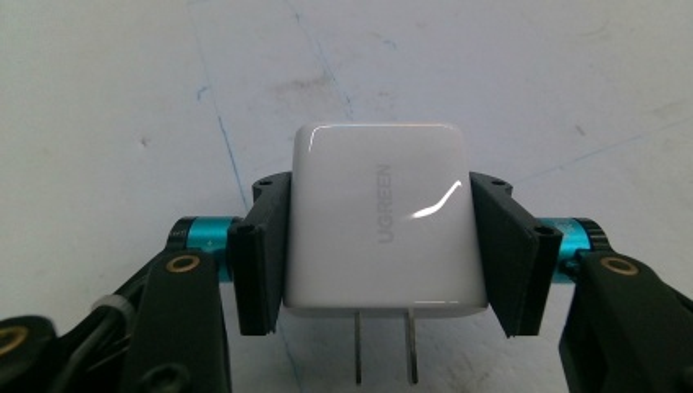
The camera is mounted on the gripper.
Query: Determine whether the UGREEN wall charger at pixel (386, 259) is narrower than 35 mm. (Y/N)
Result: N
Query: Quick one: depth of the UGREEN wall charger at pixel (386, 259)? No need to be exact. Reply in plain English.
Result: 87 mm, roughly.
